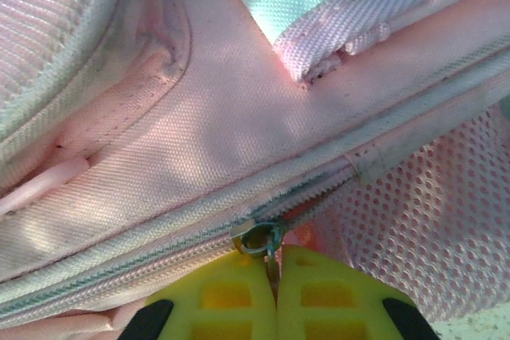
**Question:** If the bag near (169,119) were slid straight up to the top edge of the photo, would it still be in the right half?
**Answer:** No.

**Question:** Which way should a virtual pan shift the view, left or right, so that the bag near (169,119) drifts toward the edge?
**Answer:** Right.

